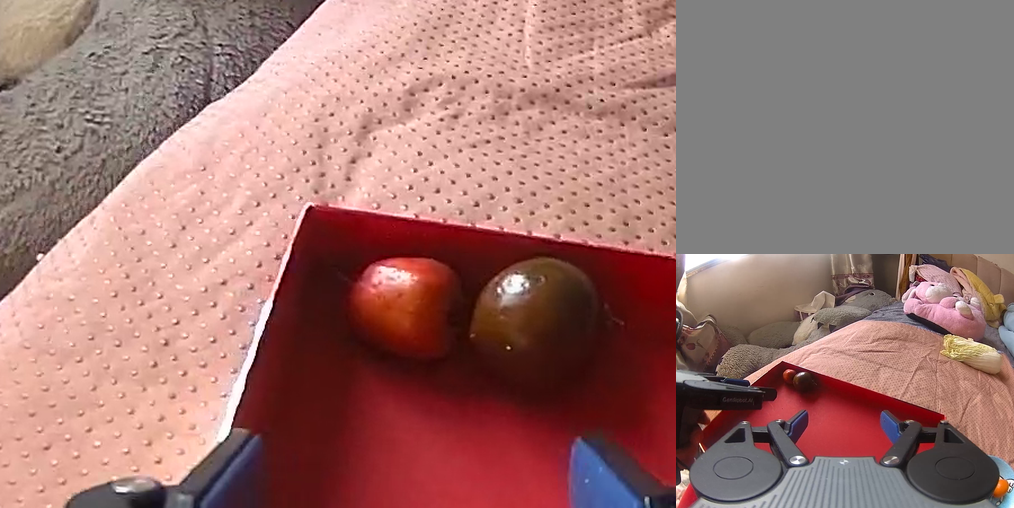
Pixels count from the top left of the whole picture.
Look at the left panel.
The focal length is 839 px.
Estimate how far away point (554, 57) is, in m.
0.377
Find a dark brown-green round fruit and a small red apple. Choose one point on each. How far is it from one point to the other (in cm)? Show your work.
Dark brown-green round fruit: at (536, 320), depth ~ 22.5 cm
Small red apple: at (405, 304), depth ~ 23.1 cm
Gap across the image ~ 3.6 cm
Depth gap = 23.1 - 22.5 = 0.6 cm
Distance = sqrt(gap across the image**2 + depth gap**2) = sqrt(3.6**2 + 0.6**2) = 3.6 cm
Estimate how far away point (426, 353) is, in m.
0.236
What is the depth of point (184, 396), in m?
0.242
